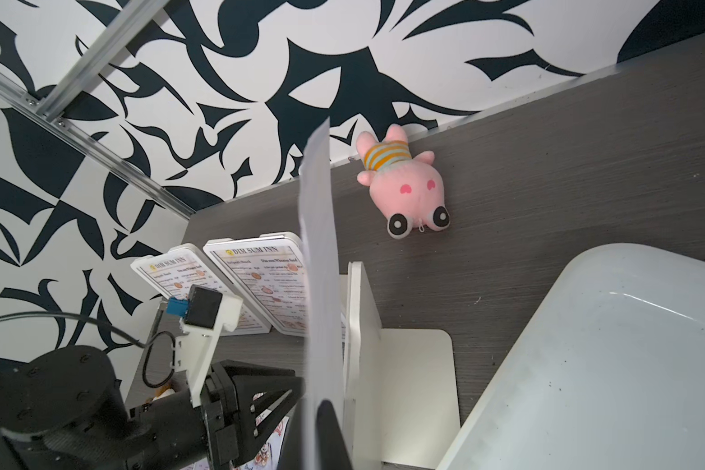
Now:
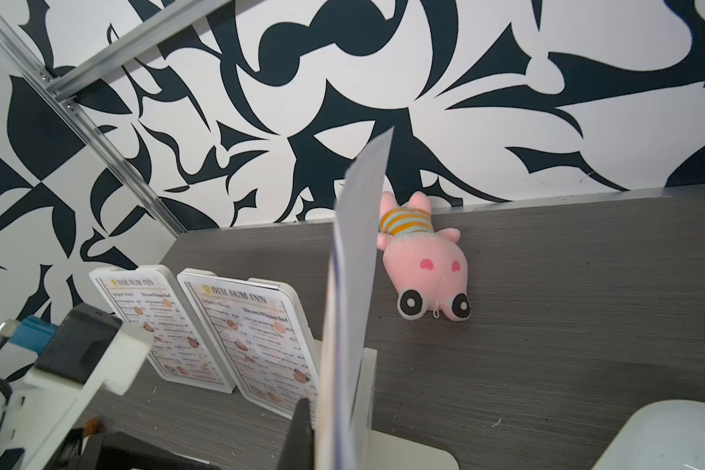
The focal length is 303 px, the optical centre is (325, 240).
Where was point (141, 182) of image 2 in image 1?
[143, 177]
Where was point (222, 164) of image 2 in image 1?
[212, 142]
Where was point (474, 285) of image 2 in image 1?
[451, 196]
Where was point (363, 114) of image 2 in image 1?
[329, 63]
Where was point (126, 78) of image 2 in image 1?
[104, 84]
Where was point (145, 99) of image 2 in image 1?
[126, 99]
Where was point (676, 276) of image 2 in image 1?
[619, 146]
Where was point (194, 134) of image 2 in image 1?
[179, 120]
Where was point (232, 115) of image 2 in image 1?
[209, 94]
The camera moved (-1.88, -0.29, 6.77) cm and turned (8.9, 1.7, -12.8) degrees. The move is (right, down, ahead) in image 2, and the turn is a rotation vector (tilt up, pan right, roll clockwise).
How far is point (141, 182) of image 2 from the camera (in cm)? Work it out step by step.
Match in image 1: (143, 177)
Lens distortion: small
Corrected for the turn = (143, 177) rotated by (-8.9, -1.7, 12.8) degrees = (150, 185)
Parallax in x = 150 - 141 = 9 px, too small to triangulate
Estimated depth: about 81.1 cm
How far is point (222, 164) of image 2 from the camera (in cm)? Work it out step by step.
Match in image 1: (212, 142)
Lens distortion: small
Corrected for the turn = (212, 142) rotated by (-8.9, -1.7, 12.8) degrees = (226, 168)
Parallax in x = 226 - 222 = 4 px, too small to triangulate
Estimated depth: about 68.7 cm
